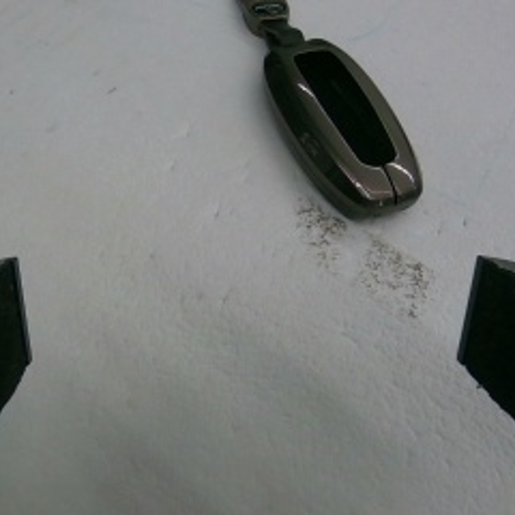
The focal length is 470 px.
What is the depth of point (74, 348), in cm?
14.1
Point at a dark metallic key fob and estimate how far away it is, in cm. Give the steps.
Location: (342, 129)
Edges: (281, 127), (367, 79)
Apparent size = sqrt((367 - 281)^2 + (127 - 79)^2) = 98 px
Real size: about 3.7 cm
Distance from the camera = focal length * real size / apparent size = 470 * 3.7 / 98 = 17.7 cm
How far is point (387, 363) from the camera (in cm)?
13.6
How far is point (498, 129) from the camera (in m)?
0.186
